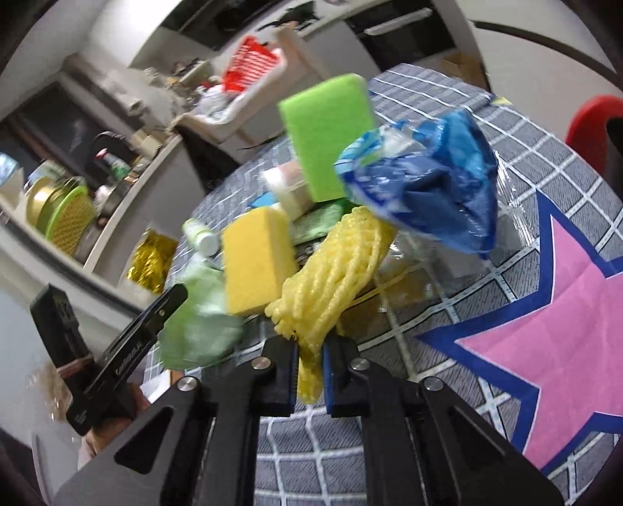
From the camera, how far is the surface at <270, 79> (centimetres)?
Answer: 44.4 centimetres
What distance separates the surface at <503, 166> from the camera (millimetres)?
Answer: 156 millimetres
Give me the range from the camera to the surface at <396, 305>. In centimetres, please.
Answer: 16.8 centimetres
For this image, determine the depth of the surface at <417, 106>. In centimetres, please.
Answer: 28.0 centimetres
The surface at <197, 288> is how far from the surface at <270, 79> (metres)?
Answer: 0.495 metres
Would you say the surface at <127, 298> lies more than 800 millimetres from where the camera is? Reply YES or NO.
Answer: NO
